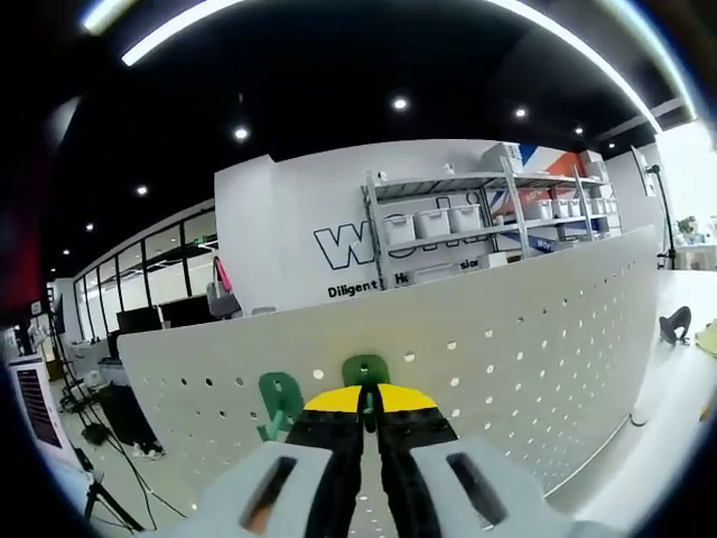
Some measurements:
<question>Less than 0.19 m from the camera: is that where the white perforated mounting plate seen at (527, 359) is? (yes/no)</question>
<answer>yes</answer>
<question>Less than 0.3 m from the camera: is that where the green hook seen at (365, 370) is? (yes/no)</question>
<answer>yes</answer>
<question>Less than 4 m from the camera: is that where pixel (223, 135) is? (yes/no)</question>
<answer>yes</answer>
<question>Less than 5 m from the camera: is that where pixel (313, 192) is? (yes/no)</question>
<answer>yes</answer>
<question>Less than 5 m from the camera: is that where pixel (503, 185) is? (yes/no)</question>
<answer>yes</answer>
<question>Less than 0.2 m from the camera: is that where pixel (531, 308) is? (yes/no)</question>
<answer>yes</answer>
